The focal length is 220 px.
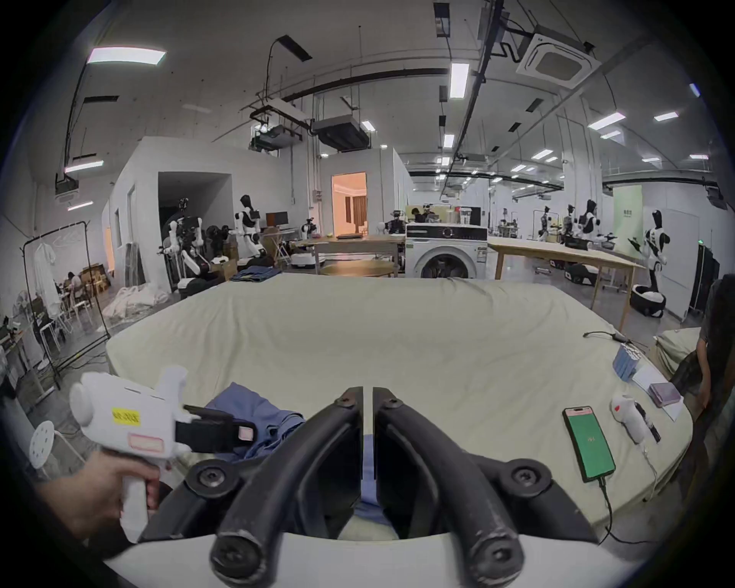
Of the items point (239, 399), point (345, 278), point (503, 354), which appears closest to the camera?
point (239, 399)

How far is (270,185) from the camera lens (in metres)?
5.15

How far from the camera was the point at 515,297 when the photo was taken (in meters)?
0.79

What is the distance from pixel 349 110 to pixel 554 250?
26.552 feet

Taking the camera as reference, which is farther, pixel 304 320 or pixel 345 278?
pixel 345 278

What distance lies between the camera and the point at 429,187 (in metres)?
7.20

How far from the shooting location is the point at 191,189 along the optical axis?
393.8 centimetres

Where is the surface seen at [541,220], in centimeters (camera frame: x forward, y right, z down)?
(466.3, 496.2, -208.9)

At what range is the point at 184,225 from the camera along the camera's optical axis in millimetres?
2243

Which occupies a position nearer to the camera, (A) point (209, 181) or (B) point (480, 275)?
(B) point (480, 275)

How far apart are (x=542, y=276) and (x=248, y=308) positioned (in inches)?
183.29

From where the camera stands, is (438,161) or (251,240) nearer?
(251,240)

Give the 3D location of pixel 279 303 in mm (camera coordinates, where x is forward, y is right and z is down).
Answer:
(832, -356, 39)

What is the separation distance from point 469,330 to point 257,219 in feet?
13.59

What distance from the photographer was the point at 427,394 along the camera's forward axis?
0.38m

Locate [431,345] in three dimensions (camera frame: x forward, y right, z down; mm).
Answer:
(532, 163, 131)

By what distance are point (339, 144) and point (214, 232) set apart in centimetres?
399.3

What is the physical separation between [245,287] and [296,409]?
94.1cm

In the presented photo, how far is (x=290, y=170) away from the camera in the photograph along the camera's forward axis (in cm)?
557.9

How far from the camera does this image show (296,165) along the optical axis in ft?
18.11

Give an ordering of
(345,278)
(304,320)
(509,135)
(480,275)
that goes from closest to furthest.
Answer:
(304,320), (345,278), (480,275), (509,135)

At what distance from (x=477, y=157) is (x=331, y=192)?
5535 millimetres

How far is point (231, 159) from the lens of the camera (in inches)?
152.10
